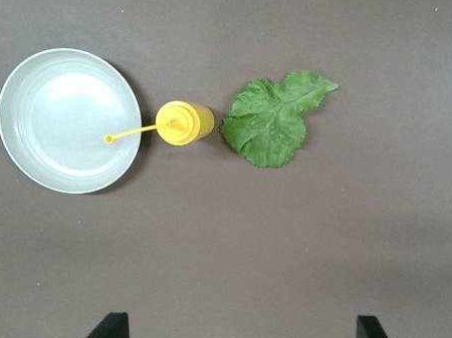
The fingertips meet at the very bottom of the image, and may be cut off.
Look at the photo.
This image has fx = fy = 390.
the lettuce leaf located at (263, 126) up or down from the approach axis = up
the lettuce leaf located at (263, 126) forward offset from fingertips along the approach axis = 0.393 m
